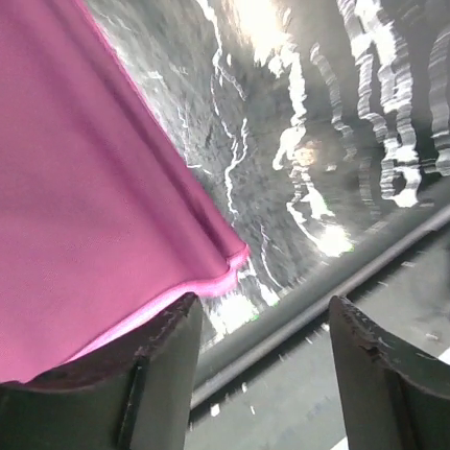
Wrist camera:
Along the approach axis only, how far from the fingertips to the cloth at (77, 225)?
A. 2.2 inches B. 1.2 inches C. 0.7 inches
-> B
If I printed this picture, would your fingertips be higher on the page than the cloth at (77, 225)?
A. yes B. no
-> B
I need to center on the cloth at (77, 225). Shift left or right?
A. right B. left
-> B
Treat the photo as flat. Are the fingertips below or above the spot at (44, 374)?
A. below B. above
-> B
